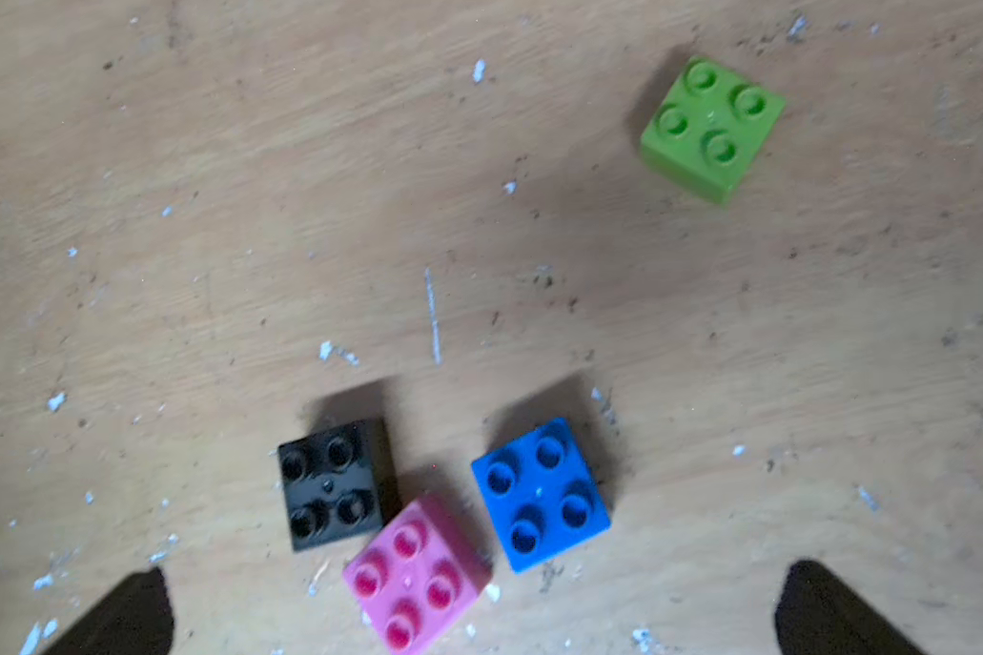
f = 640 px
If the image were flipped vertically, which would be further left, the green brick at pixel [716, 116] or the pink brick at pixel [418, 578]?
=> the pink brick
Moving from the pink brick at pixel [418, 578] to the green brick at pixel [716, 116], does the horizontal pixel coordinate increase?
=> yes
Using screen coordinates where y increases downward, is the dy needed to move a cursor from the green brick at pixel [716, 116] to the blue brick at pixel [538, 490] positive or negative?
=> positive
